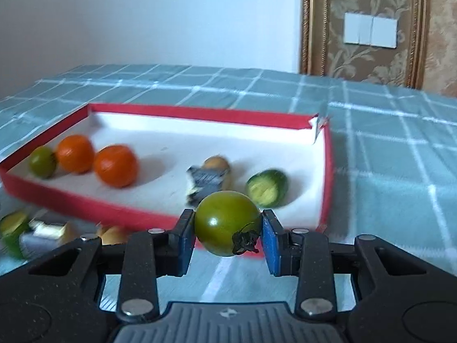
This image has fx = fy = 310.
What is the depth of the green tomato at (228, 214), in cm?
12.7
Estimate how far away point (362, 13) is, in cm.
75.9
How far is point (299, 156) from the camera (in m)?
0.323
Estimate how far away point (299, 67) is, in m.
0.843
